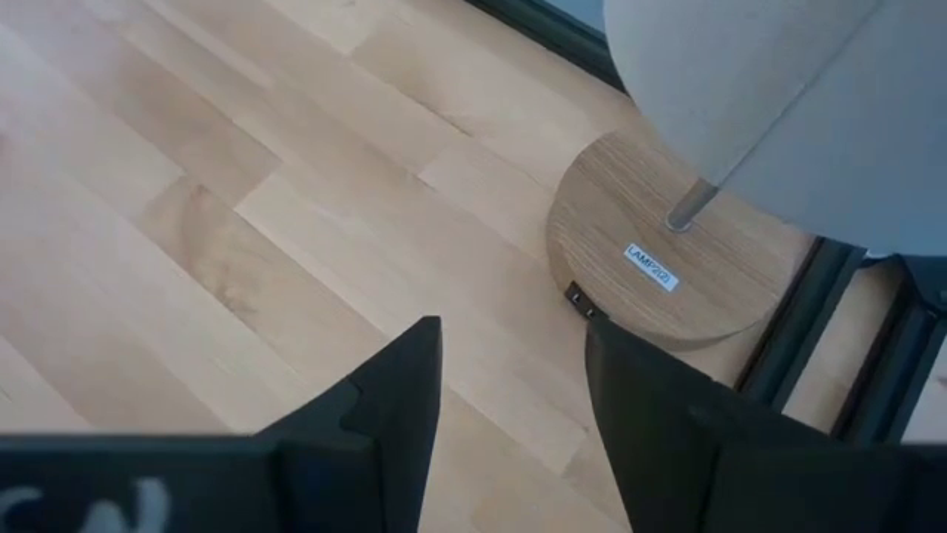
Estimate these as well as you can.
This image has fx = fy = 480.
Input: In this picture, the round wooden disc at (731, 258) is left of the gripper or right?
Output: Right.
Input: how much further does the gripper need to advance to be level with the round wooden disc at (731, 258)
Output: 15.8 cm.
